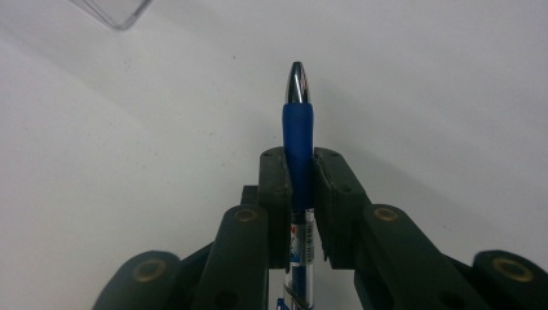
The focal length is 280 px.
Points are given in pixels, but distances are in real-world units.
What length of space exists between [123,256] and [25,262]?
0.050 meters

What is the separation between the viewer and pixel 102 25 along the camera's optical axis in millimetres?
161

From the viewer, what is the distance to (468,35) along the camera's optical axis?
5.62 inches

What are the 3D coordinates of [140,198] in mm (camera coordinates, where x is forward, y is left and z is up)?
(140, 67, -22)

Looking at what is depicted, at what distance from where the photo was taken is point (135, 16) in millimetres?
160

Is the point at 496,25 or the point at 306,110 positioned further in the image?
the point at 496,25

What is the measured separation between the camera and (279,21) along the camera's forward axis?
0.152 m

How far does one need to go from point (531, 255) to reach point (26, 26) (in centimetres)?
28.8

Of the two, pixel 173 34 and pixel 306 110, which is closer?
pixel 306 110

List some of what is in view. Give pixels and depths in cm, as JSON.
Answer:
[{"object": "pen", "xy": [297, 138], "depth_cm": 8.6}]

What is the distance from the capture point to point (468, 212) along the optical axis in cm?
12.8

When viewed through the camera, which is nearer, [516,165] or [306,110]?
[306,110]

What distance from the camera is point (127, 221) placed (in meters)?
0.139

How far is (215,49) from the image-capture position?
0.500 ft

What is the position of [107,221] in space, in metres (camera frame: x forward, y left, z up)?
(0.139, 0.083, -0.034)

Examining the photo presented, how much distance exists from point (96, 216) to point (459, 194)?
0.176m

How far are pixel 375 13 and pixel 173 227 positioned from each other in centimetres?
15.2

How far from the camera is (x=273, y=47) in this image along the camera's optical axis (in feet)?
0.492
